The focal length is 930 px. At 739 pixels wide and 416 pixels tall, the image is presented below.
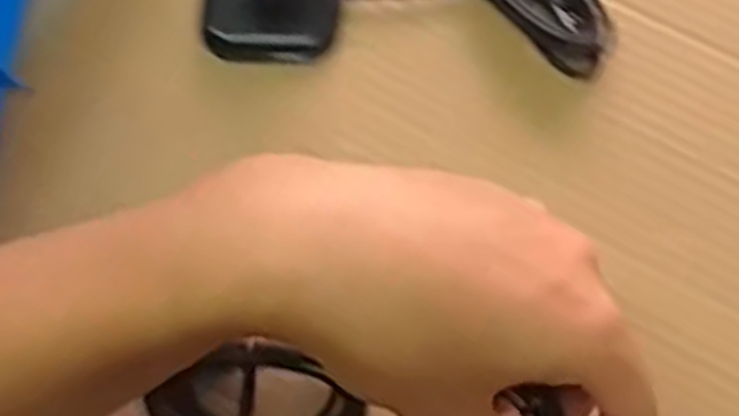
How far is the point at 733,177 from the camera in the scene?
37.3cm

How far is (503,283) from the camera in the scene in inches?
9.53

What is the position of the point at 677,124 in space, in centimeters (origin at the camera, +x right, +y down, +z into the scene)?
(12.8, -3.5, 37.6)

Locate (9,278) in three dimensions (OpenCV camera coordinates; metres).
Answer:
(-0.095, 0.019, 0.259)

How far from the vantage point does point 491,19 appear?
39.2 centimetres

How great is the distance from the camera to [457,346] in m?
0.242

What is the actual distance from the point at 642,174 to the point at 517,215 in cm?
13.4

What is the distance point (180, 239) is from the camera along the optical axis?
0.244 m

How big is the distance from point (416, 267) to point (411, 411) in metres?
0.041

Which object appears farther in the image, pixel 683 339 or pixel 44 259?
pixel 683 339

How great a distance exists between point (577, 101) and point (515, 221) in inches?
5.48

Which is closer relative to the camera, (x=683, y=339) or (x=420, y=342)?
(x=420, y=342)

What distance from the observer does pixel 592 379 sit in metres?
0.255

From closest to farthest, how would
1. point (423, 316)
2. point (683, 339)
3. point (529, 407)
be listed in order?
point (423, 316), point (529, 407), point (683, 339)

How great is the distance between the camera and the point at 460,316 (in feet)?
0.788

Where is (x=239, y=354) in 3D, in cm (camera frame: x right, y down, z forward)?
(-4.6, 5.3, 34.6)

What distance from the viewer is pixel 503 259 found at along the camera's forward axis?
0.796 feet

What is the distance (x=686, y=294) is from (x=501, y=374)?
14.9cm

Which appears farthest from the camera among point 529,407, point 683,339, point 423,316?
point 683,339

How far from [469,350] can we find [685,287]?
0.159 m

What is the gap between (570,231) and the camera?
26.9 centimetres

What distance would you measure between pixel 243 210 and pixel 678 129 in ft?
0.698

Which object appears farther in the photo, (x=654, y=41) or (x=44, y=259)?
(x=654, y=41)
